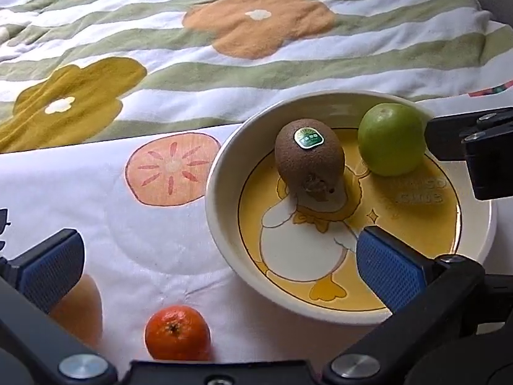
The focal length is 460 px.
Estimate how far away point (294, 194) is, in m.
0.337
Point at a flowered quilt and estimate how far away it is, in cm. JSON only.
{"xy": [165, 22], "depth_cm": 91.2}
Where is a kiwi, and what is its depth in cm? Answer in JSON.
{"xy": [309, 156], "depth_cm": 31.3}
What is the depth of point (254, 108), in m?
0.704
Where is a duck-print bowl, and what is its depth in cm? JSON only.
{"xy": [221, 213], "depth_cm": 30.3}
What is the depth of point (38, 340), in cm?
6.7
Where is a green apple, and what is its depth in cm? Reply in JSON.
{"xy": [392, 138], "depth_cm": 31.5}
